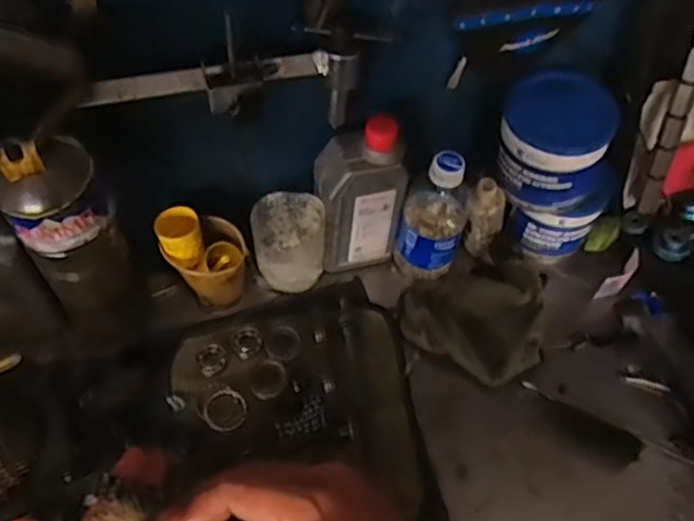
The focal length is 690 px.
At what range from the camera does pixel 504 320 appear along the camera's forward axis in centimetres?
68.6

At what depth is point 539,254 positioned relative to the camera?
0.762 meters

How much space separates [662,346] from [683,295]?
70 millimetres

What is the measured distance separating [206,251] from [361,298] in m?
0.168

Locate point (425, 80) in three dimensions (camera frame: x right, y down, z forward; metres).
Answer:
(0.074, -0.170, 0.651)

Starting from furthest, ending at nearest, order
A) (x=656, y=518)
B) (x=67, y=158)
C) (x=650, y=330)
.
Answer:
(x=650, y=330) > (x=656, y=518) > (x=67, y=158)

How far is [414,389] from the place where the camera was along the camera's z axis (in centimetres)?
66.0

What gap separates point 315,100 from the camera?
2.152ft

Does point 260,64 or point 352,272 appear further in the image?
point 352,272

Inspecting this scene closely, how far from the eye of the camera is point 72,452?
2.014ft

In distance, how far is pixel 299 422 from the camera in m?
0.627

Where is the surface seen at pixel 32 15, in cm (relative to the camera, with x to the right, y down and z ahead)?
(-20.8, -16.2, 45.5)

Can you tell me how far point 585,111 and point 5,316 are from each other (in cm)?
56.3

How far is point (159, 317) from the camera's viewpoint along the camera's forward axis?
0.692m

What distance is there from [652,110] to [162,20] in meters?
0.457

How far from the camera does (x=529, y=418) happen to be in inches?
25.20

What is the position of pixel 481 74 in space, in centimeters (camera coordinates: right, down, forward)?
(12.2, -16.8, 62.0)

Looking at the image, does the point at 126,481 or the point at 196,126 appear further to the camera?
the point at 196,126

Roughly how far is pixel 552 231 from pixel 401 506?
12.69 inches

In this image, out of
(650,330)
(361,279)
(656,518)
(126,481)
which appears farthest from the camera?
(361,279)

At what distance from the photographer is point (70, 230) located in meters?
0.507

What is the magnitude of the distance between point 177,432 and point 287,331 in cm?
13.7

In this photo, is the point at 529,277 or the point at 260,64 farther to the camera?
the point at 529,277
